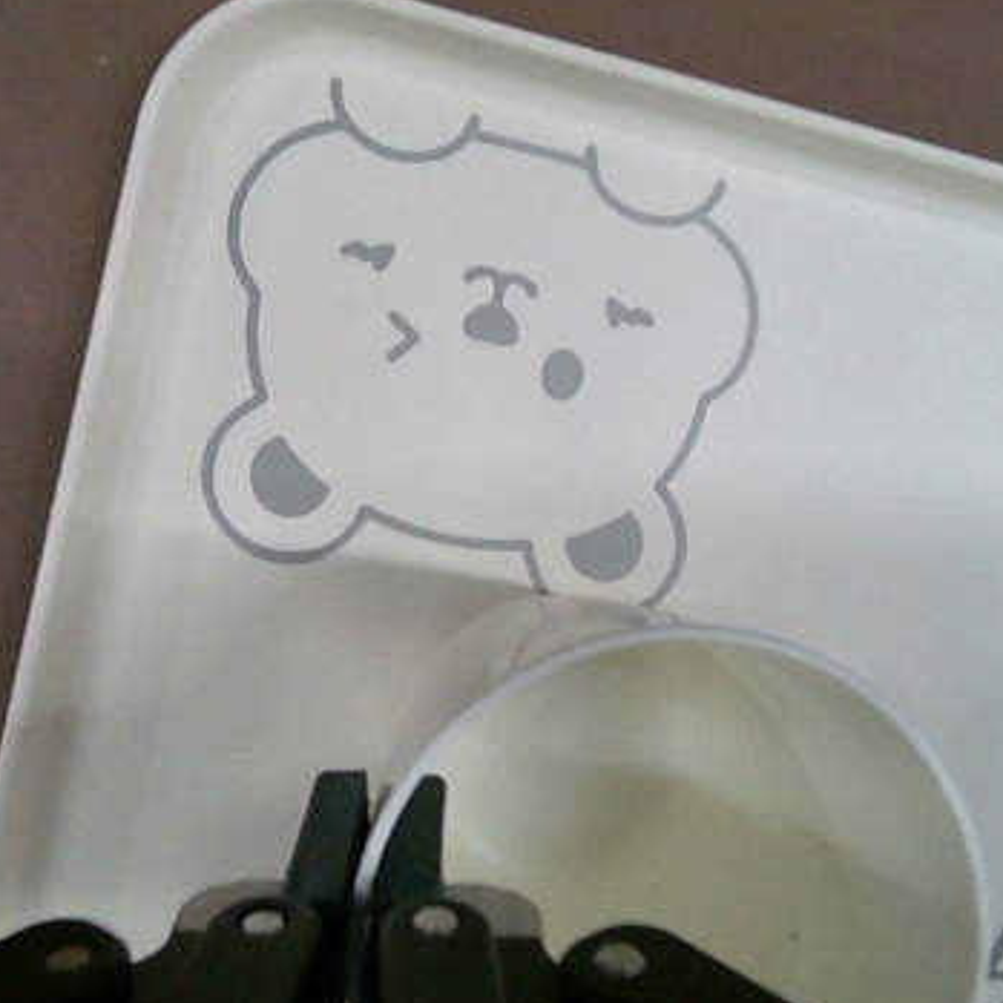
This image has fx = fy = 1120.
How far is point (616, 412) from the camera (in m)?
0.22
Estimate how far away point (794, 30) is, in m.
0.22
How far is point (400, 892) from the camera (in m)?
0.13
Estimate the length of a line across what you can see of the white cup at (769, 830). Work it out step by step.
Actual size ≈ 9.4 cm
Endpoints: (418, 710), (984, 904)
Size in the image = √((984 - 418)² + (904 - 710)²) = 598 px
